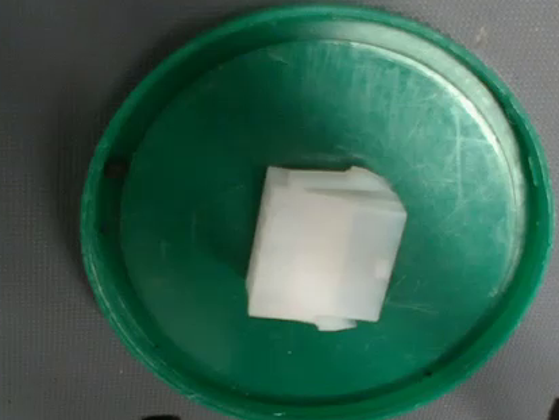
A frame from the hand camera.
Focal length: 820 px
Question: Would it be false to say the white terminal is to the left of the green lid from the camera's view?
Answer: Yes.

Question: A curtain drawn sideways across the camera's view hides the green lid sooner than the white terminal. Was it drawn from the left or right?
Answer: Left.

